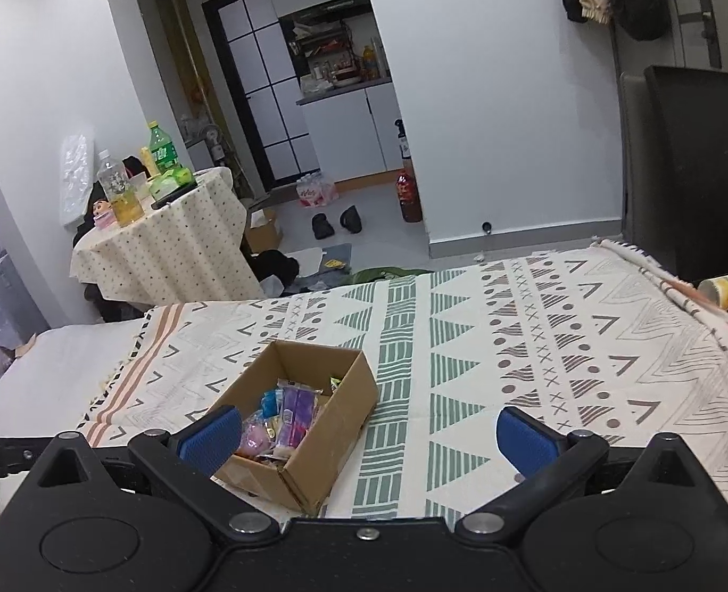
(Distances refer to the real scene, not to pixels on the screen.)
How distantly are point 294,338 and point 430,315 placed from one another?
0.858 ft

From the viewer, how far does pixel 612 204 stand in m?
1.495

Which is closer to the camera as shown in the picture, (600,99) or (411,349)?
(411,349)

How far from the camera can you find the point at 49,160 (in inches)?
55.92

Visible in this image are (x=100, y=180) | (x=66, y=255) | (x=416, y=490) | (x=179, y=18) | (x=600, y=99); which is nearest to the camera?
(x=416, y=490)

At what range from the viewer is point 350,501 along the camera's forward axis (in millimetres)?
415

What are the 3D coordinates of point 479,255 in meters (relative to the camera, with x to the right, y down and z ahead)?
(0.507, -0.180, 1.701)

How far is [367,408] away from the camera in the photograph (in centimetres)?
50.2

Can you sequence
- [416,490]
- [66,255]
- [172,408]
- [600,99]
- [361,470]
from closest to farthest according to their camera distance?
[416,490]
[361,470]
[172,408]
[600,99]
[66,255]

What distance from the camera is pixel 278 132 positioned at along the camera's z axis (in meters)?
3.247

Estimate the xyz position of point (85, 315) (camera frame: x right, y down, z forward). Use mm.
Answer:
(-1357, 81, 1594)

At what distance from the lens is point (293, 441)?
0.435 metres

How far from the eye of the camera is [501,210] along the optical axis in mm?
1633

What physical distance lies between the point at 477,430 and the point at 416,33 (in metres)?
1.417

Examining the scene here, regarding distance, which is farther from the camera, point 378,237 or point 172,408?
point 378,237

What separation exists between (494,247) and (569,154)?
0.541 meters

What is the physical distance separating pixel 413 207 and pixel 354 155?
0.962 m

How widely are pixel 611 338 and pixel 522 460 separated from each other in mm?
497

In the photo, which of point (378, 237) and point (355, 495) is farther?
point (378, 237)

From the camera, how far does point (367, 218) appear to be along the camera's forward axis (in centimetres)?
236.2

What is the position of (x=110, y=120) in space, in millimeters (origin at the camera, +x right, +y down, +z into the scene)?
(-1271, -893, 1556)

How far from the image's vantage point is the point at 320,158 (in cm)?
284.2

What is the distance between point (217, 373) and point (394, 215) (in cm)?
175.4
